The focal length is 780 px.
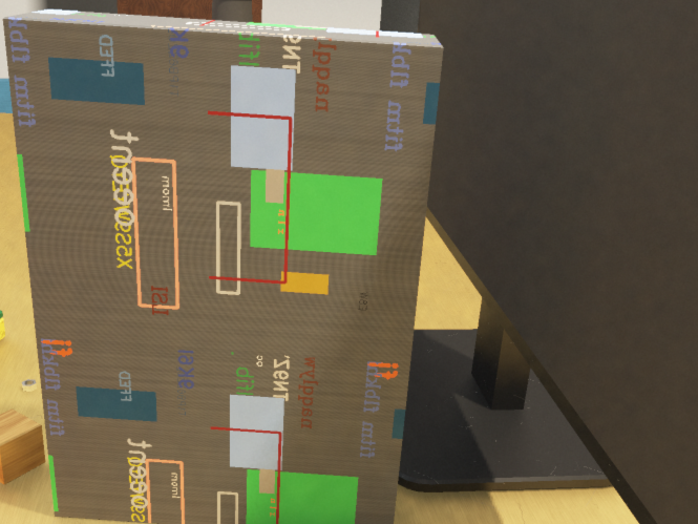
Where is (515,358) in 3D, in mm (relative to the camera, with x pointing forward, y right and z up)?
(568, 122, -70)

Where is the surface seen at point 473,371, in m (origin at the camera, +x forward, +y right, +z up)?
(0.625, 0.100, -0.088)

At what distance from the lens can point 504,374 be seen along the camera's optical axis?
571 millimetres

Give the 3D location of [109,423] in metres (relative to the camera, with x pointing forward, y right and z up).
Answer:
(0.433, -0.134, -0.090)

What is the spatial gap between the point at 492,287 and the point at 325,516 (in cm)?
20.1

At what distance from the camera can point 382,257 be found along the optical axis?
39.2cm

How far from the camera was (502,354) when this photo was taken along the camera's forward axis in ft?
1.85

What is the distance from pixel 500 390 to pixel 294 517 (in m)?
0.20

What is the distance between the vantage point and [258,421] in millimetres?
430

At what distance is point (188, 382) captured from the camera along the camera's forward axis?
0.42 m

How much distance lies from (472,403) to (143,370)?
0.886 ft

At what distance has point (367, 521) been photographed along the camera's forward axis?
0.45 meters

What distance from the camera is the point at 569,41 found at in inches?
16.94

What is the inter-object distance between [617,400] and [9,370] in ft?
1.52

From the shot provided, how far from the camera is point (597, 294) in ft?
1.29

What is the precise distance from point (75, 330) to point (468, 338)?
0.38 metres

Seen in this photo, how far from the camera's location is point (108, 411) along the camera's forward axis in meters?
0.43
